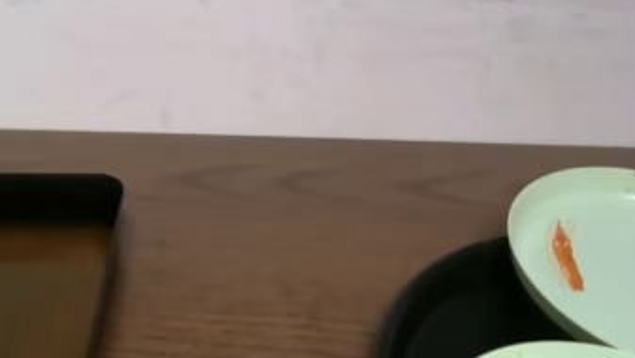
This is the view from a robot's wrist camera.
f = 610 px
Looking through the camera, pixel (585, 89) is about 25.4 inches away.
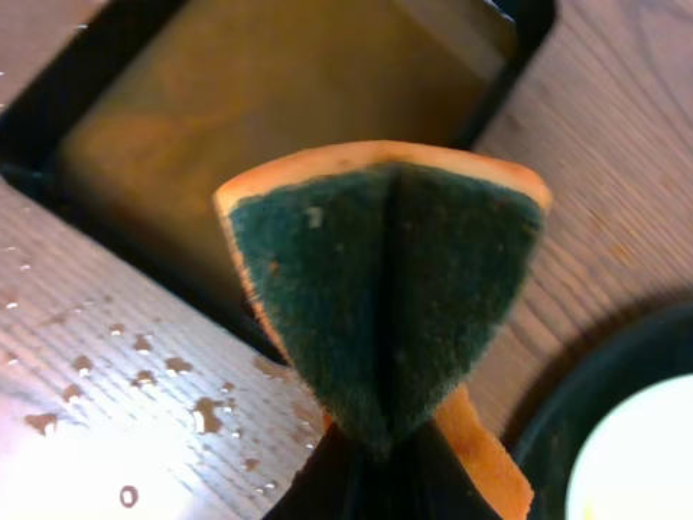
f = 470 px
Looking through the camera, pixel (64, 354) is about 10.0 inches away.
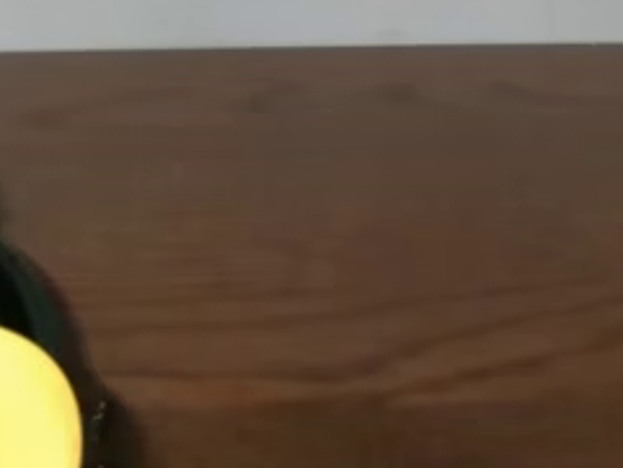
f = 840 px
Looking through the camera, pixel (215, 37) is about 24.0 inches away.
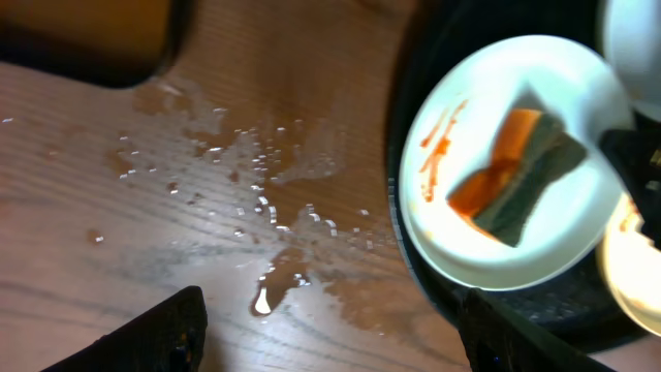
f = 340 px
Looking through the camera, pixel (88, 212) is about 8.6 inches away.
